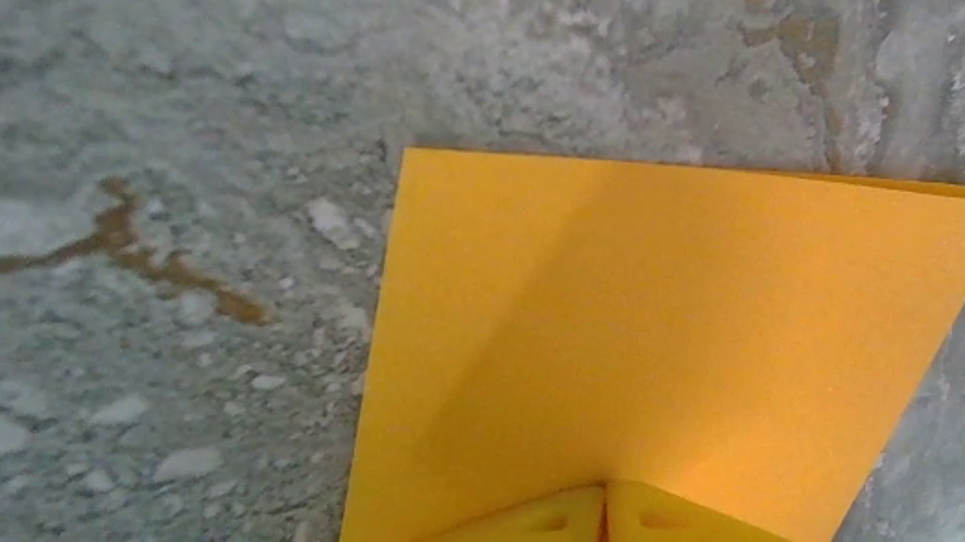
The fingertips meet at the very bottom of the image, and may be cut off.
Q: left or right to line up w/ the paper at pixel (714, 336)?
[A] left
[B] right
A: [B]
